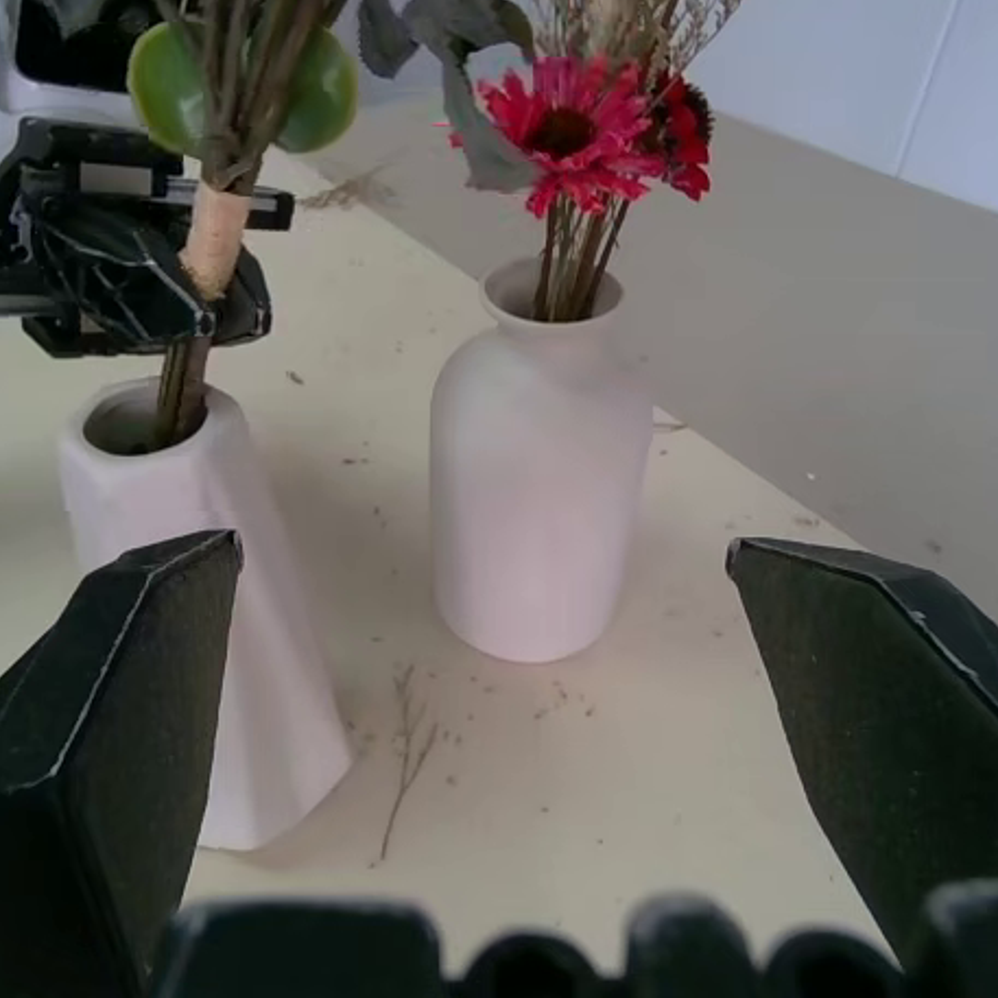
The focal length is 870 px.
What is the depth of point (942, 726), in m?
0.067
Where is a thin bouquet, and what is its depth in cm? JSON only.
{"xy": [584, 136], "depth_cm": 24.2}
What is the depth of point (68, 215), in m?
0.209
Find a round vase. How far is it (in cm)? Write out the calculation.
Pixel: (540, 490)
Edges: (431, 460), (647, 460)
Size in the image = 647 - 431 = 216 px
Actual size ~ 7.4 cm
Distance from the camera = focal length * actual size / size in the image = 870 * 7.4 / 216 = 29.8 cm
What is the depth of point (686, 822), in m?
0.285
